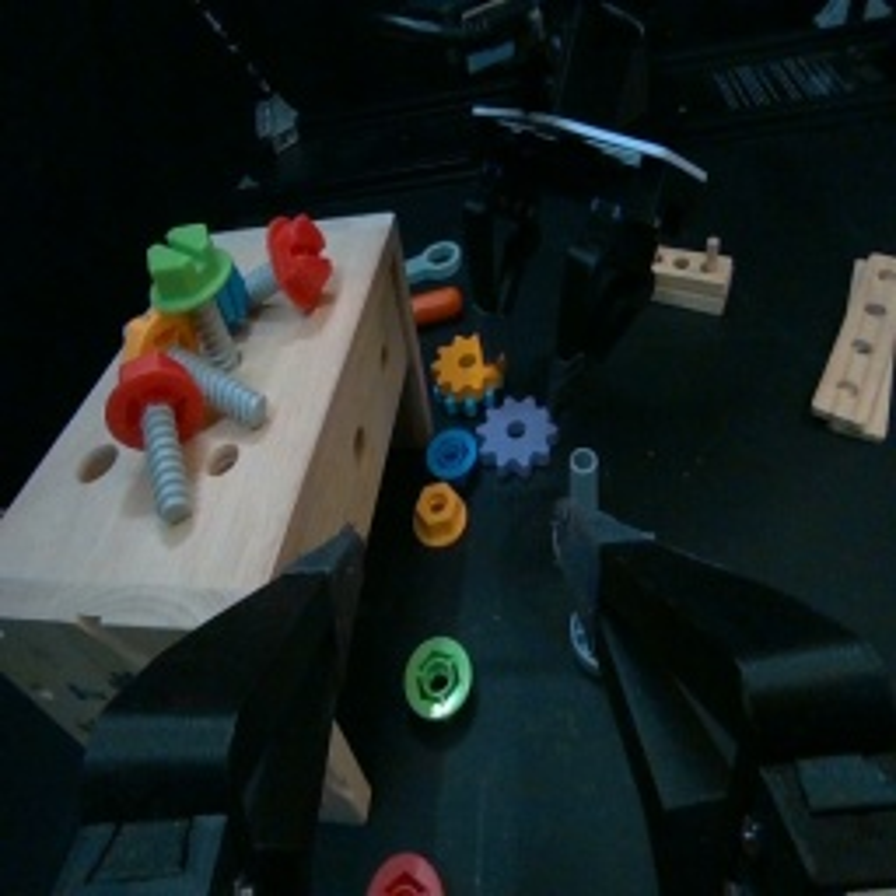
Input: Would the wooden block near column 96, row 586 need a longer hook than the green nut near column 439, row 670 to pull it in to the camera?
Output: No
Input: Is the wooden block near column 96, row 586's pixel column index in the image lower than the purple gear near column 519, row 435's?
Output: Yes
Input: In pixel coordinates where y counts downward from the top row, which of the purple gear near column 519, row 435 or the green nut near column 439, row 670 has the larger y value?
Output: The green nut
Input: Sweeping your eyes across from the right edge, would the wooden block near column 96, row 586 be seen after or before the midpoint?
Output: After
